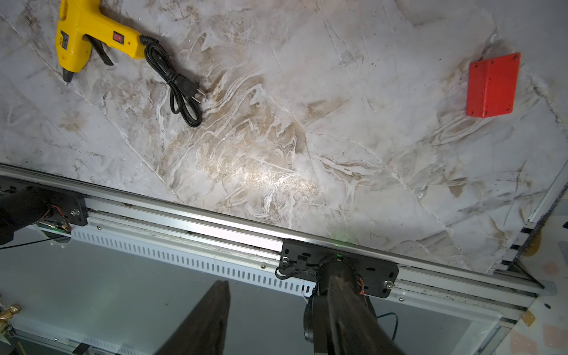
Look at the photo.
(1) What's the distance from my viewpoint to the spot at (305, 55)?
A. 26.1 cm
B. 52.6 cm
Solution: A
(2) In this picture, how far from the camera is the spot at (91, 192)?
A. 39.3 cm
B. 20.0 cm
C. 10.1 cm
D. 5.1 cm
Solution: A
(3) please estimate depth for the spot at (430, 271)
A. 34.1 cm
B. 61.9 cm
Solution: A
(4) Between the spot at (318, 336) and the spot at (398, 241), how much farther out is the latter?
A. 8.5 cm
B. 4.1 cm
C. 2.0 cm
D. 1.0 cm
Solution: A
(5) I'm wondering how far the spot at (398, 241) is from the spot at (91, 192).
A. 57.6 cm
B. 28.7 cm
C. 14.3 cm
Solution: A
